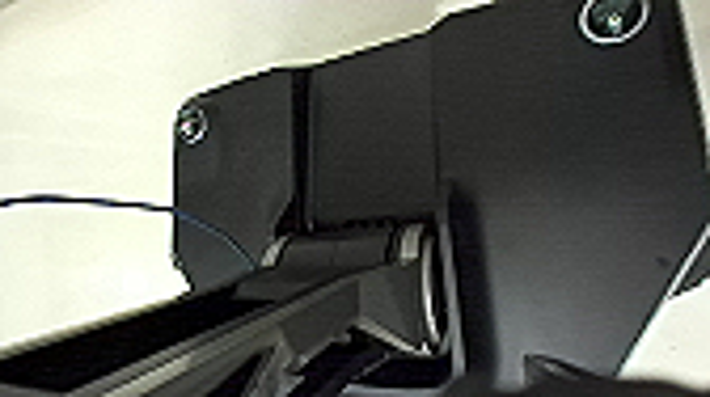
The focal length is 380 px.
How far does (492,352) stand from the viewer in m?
0.375

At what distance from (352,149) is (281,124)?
104 millimetres

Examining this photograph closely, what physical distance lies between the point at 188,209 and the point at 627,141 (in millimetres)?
559

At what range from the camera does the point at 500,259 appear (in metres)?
0.384

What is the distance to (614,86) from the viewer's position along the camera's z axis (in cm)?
35.5

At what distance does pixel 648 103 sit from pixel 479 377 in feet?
0.968

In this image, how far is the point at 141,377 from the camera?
14.6cm

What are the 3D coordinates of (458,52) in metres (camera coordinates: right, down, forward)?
(0.112, -0.158, 0.412)

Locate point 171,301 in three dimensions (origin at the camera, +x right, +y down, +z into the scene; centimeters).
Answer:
(-11.5, 6.5, 23.9)

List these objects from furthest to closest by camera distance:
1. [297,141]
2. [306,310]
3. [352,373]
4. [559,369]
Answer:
[297,141] → [352,373] → [306,310] → [559,369]

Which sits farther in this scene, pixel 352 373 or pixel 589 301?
pixel 589 301

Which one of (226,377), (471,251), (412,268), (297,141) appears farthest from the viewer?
(297,141)

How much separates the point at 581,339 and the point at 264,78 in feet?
1.615

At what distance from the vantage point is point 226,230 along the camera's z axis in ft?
1.828

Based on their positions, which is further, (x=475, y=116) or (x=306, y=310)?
(x=475, y=116)

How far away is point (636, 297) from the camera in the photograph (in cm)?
34.5

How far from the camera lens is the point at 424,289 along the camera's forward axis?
1.105 feet

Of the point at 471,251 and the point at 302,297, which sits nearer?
the point at 302,297

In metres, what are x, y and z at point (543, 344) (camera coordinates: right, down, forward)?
(0.181, 0.140, 0.366)

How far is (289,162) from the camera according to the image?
0.513 m

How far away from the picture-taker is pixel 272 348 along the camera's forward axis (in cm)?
19.2

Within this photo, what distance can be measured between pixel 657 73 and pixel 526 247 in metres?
0.194

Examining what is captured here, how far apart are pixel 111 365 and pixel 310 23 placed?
777mm
